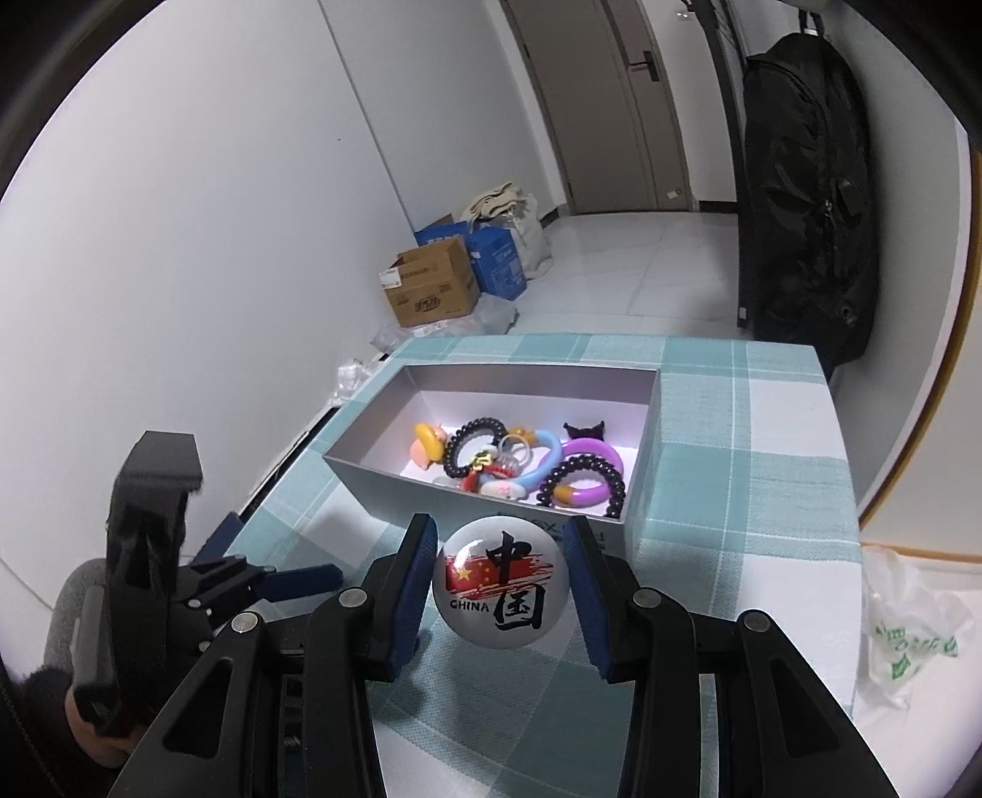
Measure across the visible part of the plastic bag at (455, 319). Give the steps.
Physical span ≈ 49.0 cm
Opposite edges: (374, 334), (516, 309)
Span in pixels = √((516 - 374)² + (334 - 309)²) = 144 px
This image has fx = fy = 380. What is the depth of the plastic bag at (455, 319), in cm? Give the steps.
Distance from the camera = focal length × physical span / span in pixels = 380 × 49.0 / 144 = 129.3 cm
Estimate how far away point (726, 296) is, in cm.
108.6
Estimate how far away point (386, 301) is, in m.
1.23
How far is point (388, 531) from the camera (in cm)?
23.8
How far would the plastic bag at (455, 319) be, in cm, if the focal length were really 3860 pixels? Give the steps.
Distance from the camera = focal length × physical span / span in pixels = 3860 × 49.0 / 144 = 1313.5 cm
